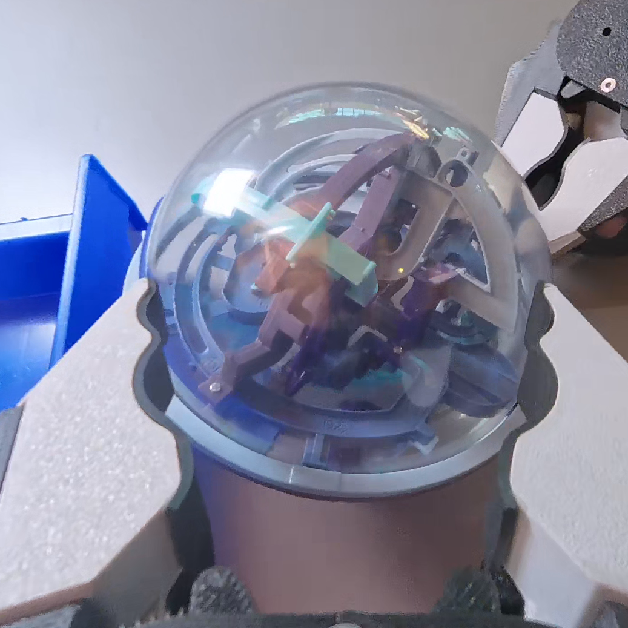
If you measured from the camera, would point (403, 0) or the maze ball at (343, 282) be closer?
maze ball at (343, 282)
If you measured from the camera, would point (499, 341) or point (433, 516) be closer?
point (499, 341)
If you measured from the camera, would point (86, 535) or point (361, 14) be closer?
point (86, 535)
